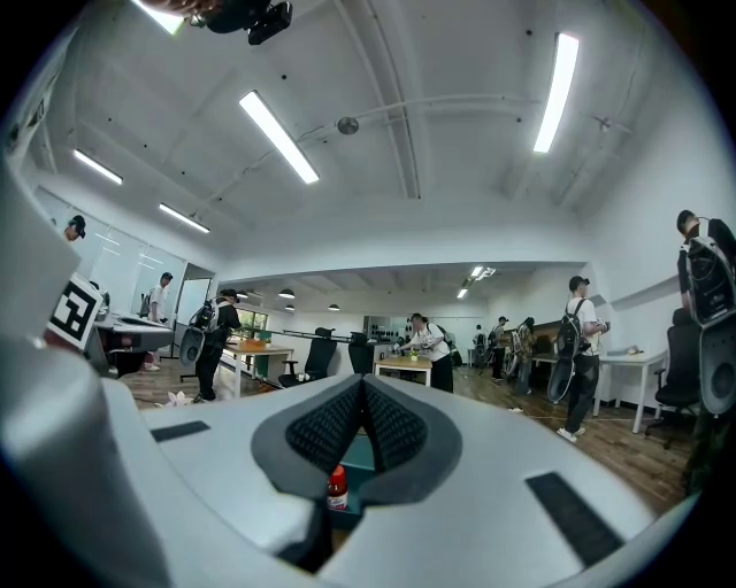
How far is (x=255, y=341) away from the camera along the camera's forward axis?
2454 mm

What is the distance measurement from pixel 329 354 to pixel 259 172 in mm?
3290

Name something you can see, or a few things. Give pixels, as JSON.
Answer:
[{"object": "bottle", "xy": [336, 488]}]

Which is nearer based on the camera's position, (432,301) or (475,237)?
(475,237)

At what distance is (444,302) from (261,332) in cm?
536.1

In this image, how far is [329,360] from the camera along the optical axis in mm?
2182

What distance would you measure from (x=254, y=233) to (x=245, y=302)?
3.166 meters

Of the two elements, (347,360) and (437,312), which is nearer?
(347,360)

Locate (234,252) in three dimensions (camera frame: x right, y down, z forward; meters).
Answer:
(-3.789, -1.124, 4.234)

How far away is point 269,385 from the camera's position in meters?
2.578

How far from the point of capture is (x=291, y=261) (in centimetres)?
326.7

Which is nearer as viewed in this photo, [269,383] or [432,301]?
[269,383]

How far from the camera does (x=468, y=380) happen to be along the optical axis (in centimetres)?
397.9

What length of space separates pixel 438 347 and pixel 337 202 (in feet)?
10.741

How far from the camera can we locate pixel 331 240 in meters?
3.041

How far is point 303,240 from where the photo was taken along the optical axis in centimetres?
329.5

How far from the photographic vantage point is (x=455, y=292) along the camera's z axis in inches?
219.41

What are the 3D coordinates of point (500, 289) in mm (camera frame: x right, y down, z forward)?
(4355, -39, 4822)
